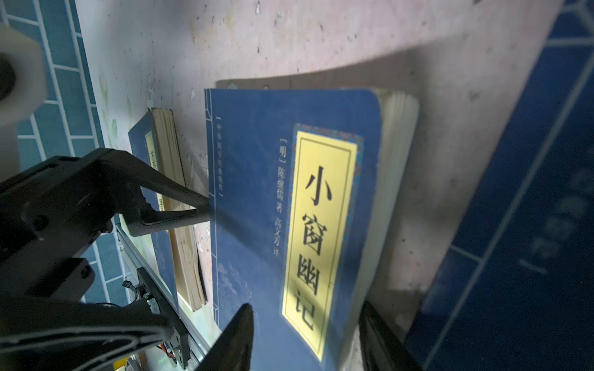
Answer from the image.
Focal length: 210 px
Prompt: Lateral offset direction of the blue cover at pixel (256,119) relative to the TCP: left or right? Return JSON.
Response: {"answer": "left"}

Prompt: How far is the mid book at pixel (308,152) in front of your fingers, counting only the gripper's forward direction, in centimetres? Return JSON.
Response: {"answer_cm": 1.5}

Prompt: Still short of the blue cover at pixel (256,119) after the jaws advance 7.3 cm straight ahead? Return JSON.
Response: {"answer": false}

